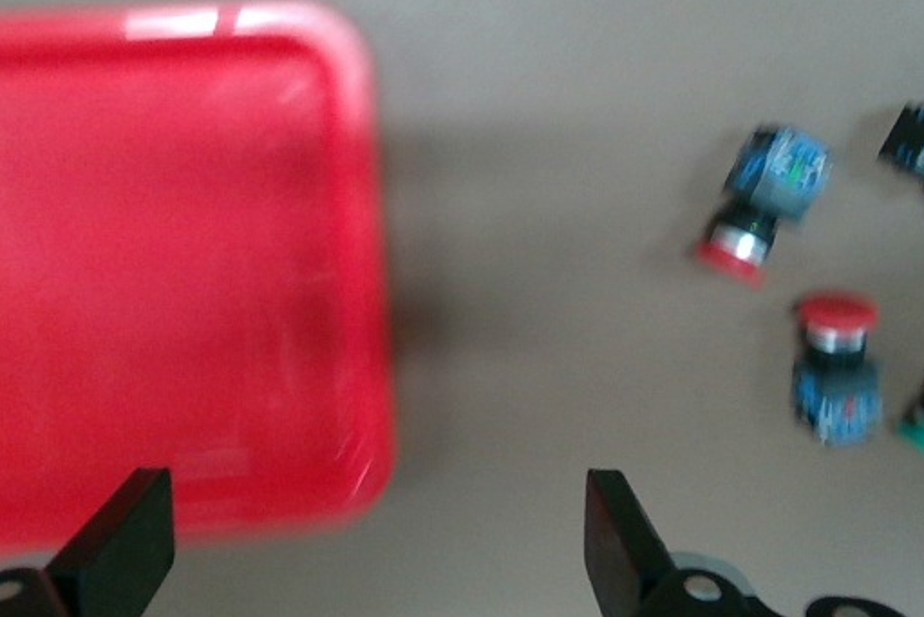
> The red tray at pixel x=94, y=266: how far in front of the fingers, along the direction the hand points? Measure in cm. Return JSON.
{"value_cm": 19.9}
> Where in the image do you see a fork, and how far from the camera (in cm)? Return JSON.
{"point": null, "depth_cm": null}
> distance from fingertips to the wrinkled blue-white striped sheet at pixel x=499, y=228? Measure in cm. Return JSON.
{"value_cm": null}
